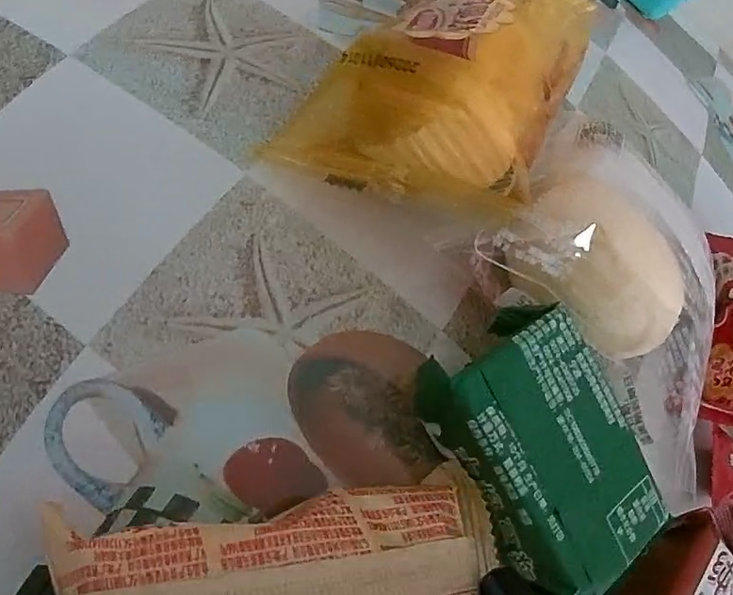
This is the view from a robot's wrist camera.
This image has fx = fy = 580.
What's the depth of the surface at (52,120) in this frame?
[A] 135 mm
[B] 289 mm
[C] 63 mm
A
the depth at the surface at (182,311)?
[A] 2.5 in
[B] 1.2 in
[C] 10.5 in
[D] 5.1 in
D
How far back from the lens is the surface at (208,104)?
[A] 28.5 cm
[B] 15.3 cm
B
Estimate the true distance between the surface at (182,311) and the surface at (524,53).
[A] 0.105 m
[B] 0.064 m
A
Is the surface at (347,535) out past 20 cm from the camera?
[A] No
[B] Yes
A
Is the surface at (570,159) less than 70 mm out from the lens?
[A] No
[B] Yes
A
